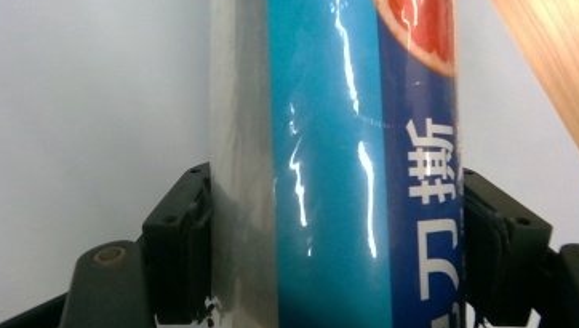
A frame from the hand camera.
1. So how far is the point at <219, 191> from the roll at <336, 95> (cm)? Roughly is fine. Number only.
3
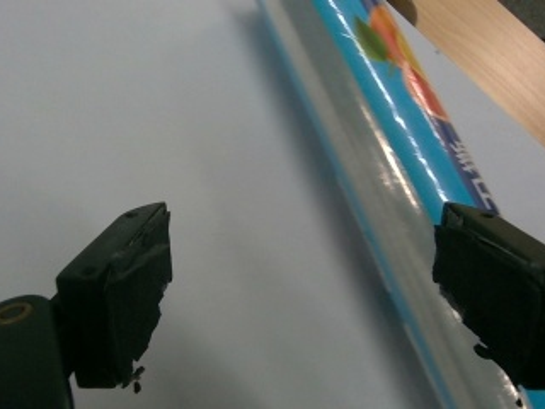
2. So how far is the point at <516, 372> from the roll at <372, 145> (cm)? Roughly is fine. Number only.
12
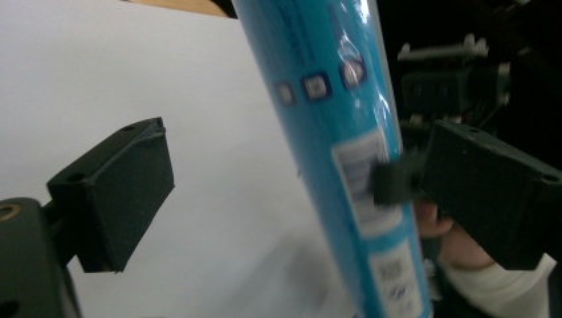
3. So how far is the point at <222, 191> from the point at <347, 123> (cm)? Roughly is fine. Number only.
19
